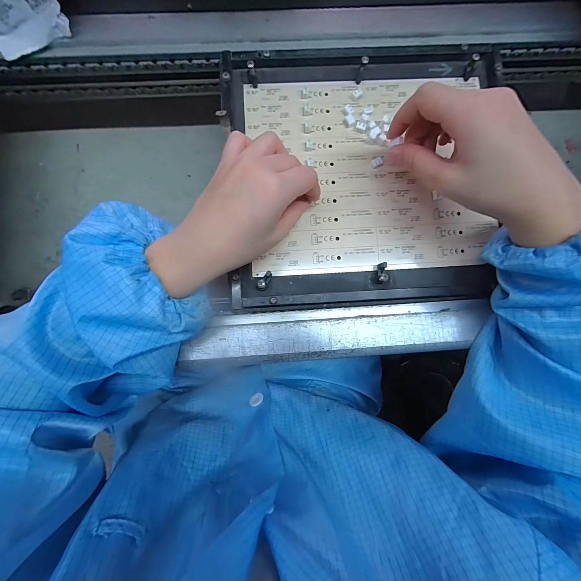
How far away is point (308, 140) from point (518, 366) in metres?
0.292

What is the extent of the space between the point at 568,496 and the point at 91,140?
2.094 ft

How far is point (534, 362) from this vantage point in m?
0.216

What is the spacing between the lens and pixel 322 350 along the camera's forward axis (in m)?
0.247

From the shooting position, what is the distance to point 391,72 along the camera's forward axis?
27.9 cm

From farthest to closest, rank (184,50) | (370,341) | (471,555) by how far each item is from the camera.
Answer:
(184,50) > (370,341) > (471,555)

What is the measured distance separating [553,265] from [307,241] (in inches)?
7.37

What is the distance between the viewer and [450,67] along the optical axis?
28.3 cm

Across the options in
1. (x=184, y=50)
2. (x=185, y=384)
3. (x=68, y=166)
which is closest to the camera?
(x=184, y=50)

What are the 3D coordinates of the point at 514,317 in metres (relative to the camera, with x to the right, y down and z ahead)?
(0.189, 0.023, 0.217)

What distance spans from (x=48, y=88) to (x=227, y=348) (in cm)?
37.3

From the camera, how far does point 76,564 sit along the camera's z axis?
0.506 ft

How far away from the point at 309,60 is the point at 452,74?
160 mm

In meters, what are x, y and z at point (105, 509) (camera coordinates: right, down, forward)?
(-0.135, 0.159, 0.186)

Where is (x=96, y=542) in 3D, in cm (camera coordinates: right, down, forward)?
(-12.6, 16.4, 16.7)

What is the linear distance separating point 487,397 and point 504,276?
0.354 feet

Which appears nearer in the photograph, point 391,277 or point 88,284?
point 88,284

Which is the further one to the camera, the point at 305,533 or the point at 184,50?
the point at 184,50

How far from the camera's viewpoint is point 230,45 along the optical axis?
274mm

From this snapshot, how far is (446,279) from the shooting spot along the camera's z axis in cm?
26.4

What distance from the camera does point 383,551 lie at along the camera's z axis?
0.631ft

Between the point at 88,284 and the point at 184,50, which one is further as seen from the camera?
the point at 184,50

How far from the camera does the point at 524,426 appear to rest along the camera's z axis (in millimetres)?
209
